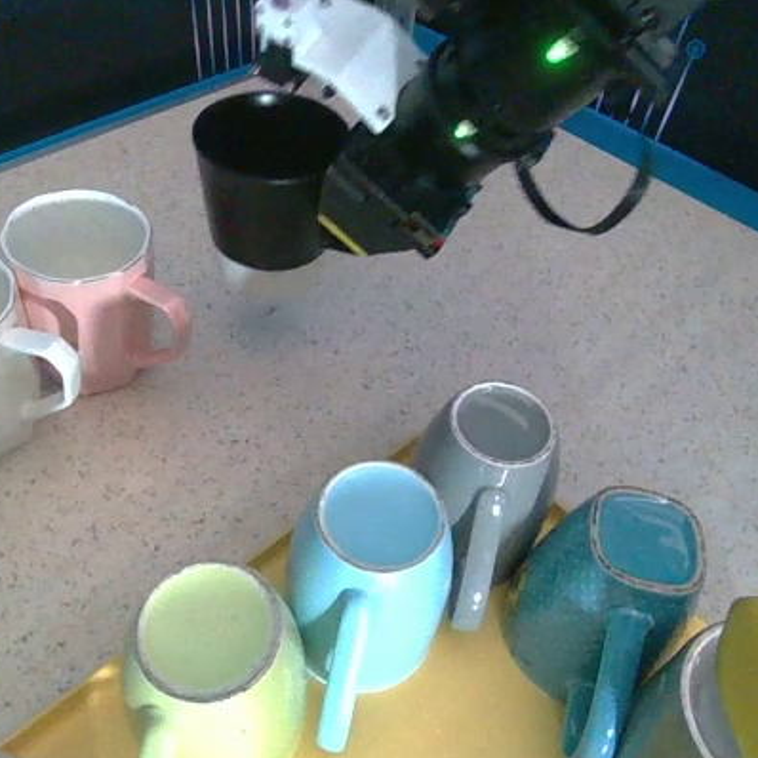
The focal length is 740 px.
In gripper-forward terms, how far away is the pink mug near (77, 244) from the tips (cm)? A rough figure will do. 36 centimetres
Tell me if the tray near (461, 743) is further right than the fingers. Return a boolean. true
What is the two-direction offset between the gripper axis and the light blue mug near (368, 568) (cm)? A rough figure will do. 1 centimetre to the right, then 14 centimetres down
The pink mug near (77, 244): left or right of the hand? left
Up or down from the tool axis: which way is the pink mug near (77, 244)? down
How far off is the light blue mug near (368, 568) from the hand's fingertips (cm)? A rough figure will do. 21 centimetres
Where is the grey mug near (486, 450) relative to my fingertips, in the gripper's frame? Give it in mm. 65 millimetres to the right, 121 millimetres down, 225 millimetres forward
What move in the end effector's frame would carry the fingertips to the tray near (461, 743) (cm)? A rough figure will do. 6 centimetres to the right, 25 centimetres down, 17 centimetres forward
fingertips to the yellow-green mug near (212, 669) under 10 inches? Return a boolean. true
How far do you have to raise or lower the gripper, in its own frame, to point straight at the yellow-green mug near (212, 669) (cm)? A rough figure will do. 15 centimetres down
